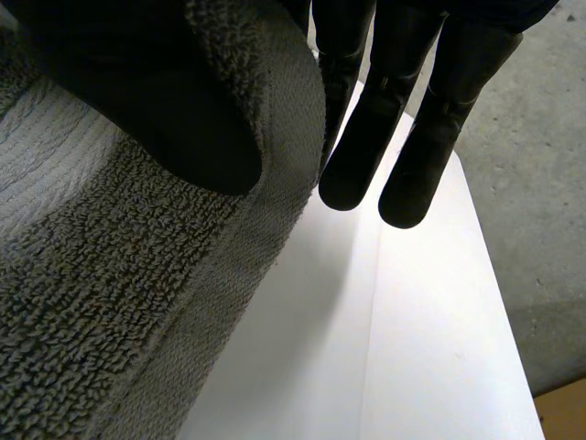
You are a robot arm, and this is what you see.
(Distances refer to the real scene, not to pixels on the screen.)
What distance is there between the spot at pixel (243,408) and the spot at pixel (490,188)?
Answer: roughly 60.2 cm
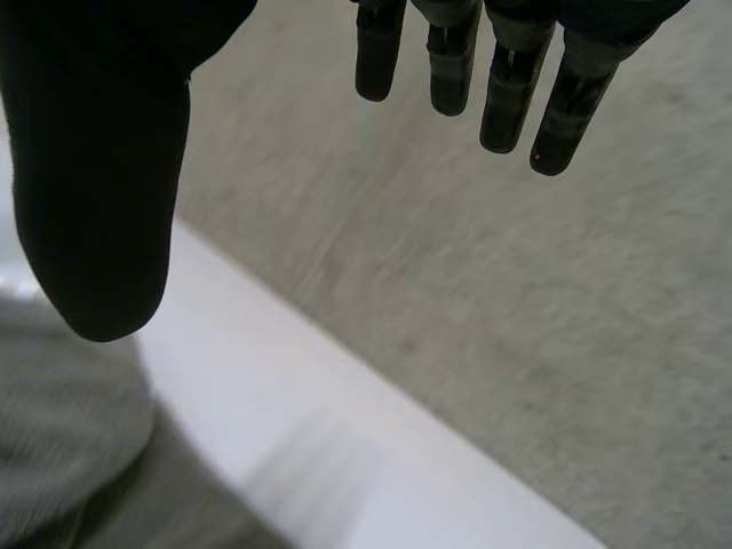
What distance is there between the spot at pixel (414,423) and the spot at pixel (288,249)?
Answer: roughly 35.3 cm
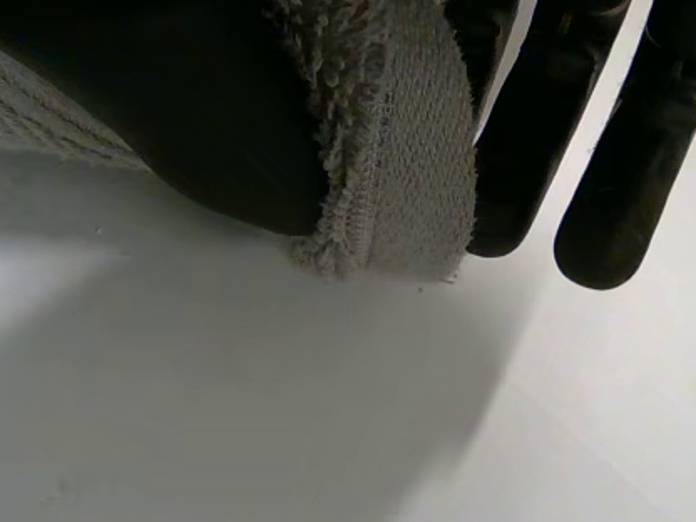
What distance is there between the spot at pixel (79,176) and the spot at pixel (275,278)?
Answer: roughly 4.8 cm
